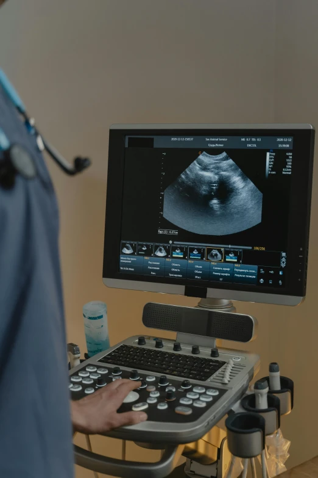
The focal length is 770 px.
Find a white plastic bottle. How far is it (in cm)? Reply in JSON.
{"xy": [95, 327], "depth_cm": 162.8}
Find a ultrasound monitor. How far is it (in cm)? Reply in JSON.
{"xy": [209, 210], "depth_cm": 160.3}
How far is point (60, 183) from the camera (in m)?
1.861
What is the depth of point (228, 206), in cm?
158.8
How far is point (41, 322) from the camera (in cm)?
95.5
